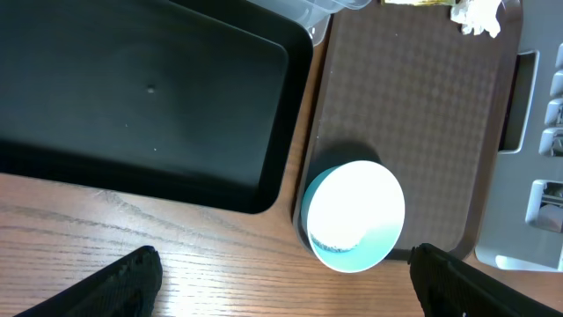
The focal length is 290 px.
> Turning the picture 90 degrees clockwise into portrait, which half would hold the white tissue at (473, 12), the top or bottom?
Bottom
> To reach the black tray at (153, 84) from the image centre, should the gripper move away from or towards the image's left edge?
Towards
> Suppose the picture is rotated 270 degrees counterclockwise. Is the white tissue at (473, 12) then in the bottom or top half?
Bottom
